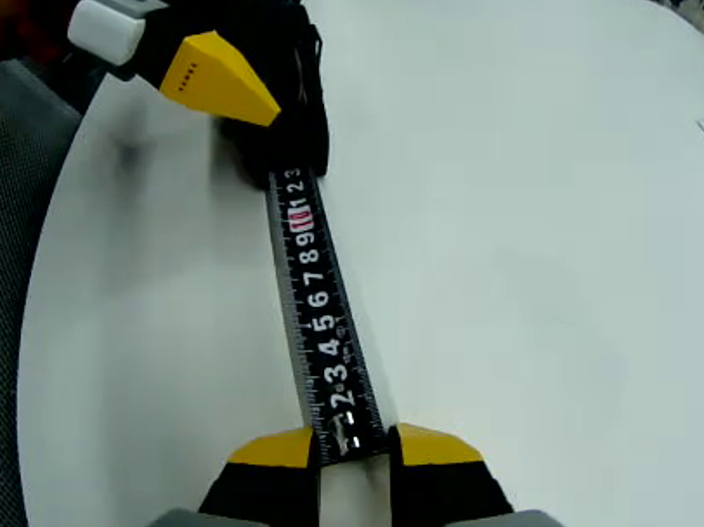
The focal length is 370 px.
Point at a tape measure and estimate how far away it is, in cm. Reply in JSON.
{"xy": [330, 368], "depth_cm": 12.4}
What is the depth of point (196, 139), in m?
0.213
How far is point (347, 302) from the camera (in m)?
0.140
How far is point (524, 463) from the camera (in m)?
0.116
